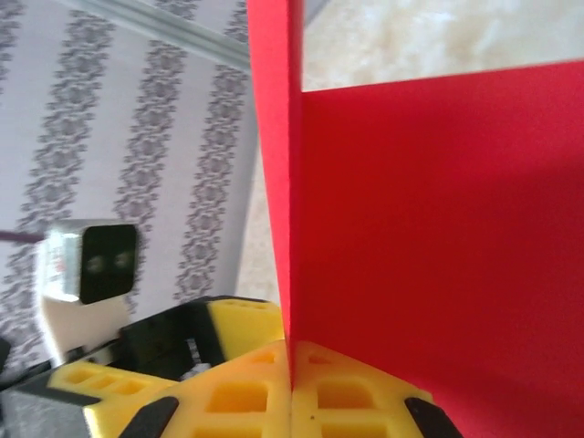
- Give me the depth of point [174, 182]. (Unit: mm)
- ~721 mm.
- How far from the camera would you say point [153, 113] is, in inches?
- ~28.4 in.
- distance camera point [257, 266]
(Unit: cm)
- ~58.4 cm.
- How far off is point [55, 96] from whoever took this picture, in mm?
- ~654 mm.
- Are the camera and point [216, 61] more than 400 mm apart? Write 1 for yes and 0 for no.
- 1
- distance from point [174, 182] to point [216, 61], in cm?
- ~28.5 cm.
